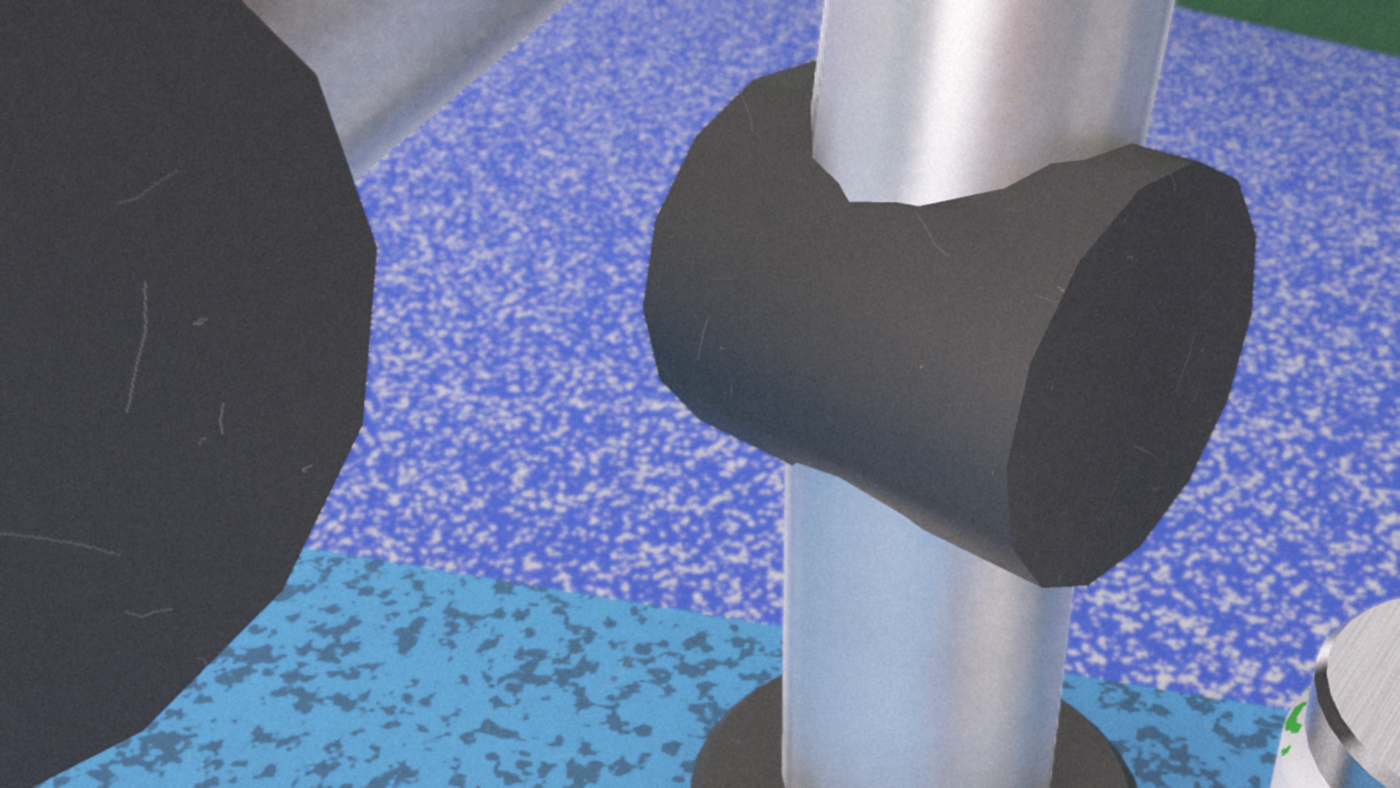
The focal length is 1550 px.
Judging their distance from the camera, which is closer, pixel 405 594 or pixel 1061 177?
pixel 1061 177

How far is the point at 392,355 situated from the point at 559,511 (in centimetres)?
51.8

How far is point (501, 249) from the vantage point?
2.650 metres

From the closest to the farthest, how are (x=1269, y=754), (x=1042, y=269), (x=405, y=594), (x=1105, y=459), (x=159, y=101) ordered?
(x=159, y=101), (x=1042, y=269), (x=1105, y=459), (x=1269, y=754), (x=405, y=594)

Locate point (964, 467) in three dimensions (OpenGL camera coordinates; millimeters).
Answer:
(52, -14, -303)

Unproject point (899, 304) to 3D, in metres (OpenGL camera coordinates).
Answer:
(0.040, 0.018, -0.307)

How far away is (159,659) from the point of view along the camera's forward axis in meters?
0.168

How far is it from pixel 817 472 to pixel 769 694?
12.6 centimetres

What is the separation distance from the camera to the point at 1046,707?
38.3 cm

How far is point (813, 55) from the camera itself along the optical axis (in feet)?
11.853

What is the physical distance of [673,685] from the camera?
51.6 centimetres

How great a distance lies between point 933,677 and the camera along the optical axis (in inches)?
14.24

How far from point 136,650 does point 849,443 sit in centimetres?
18.7

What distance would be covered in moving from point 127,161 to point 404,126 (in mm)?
57

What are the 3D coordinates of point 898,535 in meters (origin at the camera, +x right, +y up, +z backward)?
(0.044, -0.031, -0.344)

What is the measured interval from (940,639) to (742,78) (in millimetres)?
3205

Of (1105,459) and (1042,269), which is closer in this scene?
(1042,269)

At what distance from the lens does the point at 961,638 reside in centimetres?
35.5

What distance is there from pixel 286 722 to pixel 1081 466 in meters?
0.298

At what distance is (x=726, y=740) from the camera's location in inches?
17.33

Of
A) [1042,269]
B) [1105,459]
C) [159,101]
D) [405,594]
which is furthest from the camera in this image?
[405,594]

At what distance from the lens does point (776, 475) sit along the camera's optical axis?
6.536 feet
